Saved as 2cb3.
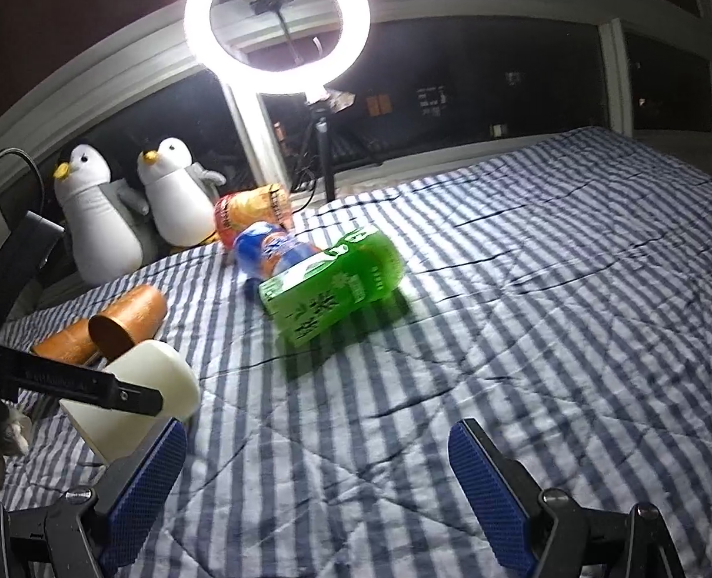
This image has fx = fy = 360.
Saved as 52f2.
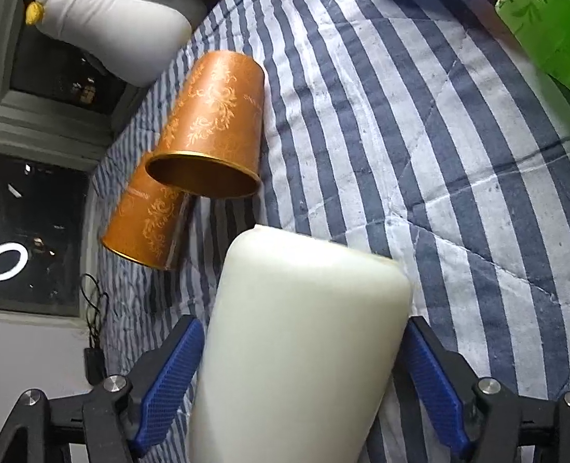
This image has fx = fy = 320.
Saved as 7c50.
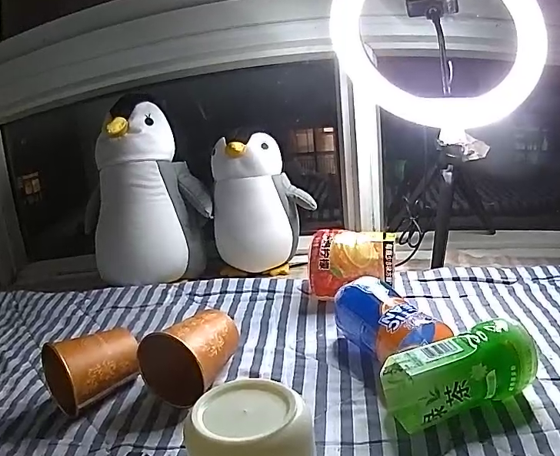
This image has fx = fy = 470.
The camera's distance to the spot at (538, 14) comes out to 17 in.
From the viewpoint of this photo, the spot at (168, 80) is 29 in away.
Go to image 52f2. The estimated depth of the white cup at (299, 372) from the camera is 3 in.
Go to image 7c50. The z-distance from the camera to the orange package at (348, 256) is 21 in.
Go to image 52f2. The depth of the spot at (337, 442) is 3 in.
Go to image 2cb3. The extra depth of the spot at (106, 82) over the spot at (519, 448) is 11 in.
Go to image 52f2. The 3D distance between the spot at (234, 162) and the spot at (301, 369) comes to 5 in.
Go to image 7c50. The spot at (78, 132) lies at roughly 31 in from the camera.
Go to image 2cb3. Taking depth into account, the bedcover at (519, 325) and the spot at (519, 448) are 4 in apart.
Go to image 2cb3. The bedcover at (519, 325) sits 11 in from the camera.
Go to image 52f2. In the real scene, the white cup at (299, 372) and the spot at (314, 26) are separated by 8 in, point to point.
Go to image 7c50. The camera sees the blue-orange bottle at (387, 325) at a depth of 15 in.
